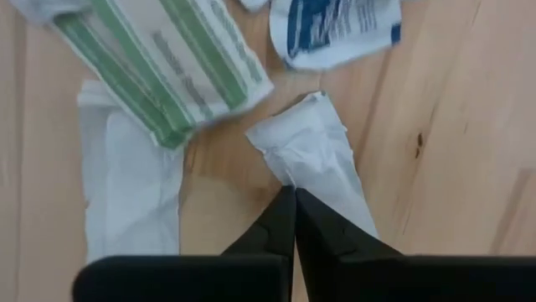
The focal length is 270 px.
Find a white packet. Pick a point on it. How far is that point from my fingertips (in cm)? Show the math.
Where the fingertips would meet: at (294, 198), depth ≈ 10.9 cm
White packet: at (327, 32), depth ≈ 9.2 cm
Ahead = object depth − fingertip depth = 9.2 − 10.9 = -1.7 cm
Right of the fingertips ≈ 1.0 cm
Down from the fingertips ≈ -5.9 cm
Total distance = √(ahead² + right² + down²) = √((-1.7)² + 1.0² + (-5.9)²) = 6.2 cm
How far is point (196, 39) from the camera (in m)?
0.09
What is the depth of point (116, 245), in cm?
10.3
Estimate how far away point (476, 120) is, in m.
0.11
